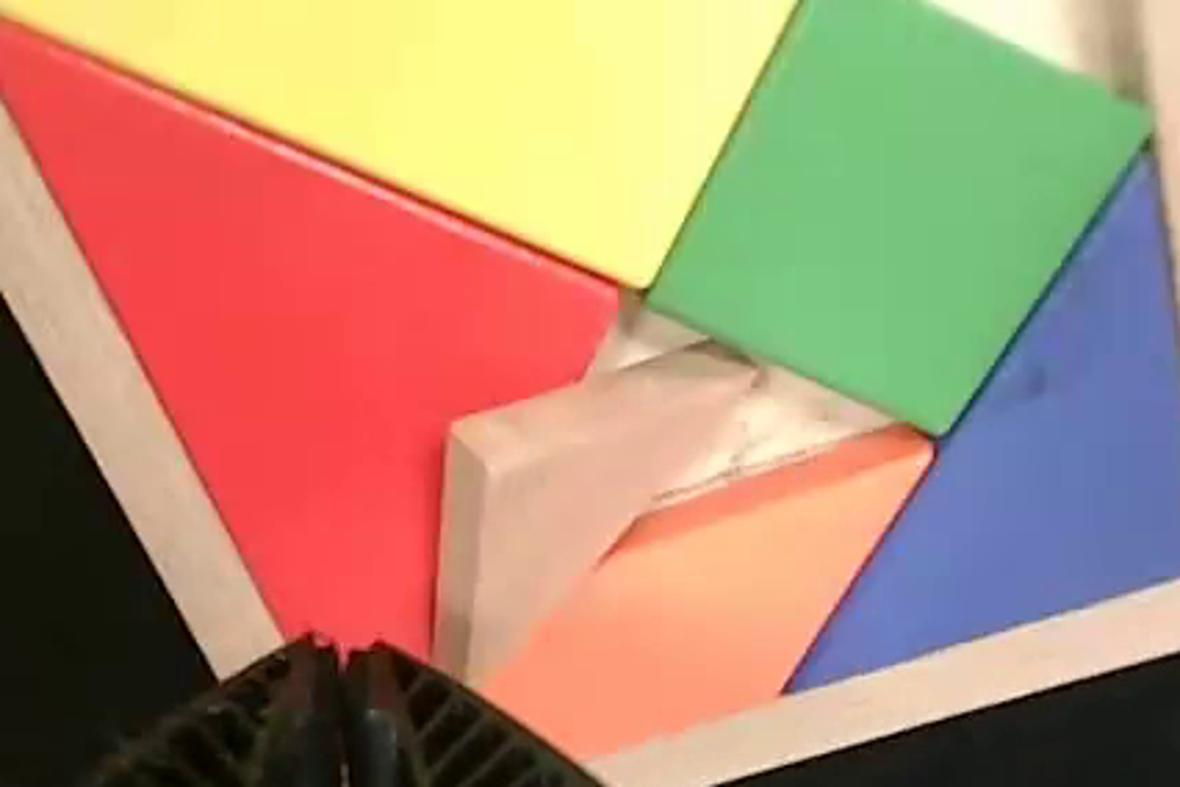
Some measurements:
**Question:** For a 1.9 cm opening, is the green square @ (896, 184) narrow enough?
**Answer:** Nope.

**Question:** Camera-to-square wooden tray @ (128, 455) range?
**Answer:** ~13.7 cm.

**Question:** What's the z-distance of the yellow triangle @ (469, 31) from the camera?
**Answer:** ~11.7 cm.

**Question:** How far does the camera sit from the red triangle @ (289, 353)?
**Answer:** ~13.0 cm.

